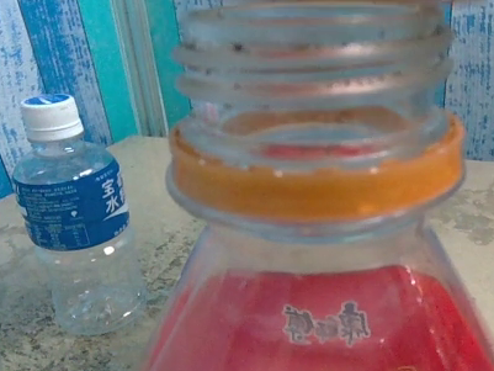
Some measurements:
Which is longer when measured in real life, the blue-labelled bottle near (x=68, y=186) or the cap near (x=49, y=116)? blue-labelled bottle
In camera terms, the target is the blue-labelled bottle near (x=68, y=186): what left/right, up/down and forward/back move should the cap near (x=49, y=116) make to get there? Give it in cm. right 0.6, down 4.0, forward 0.9
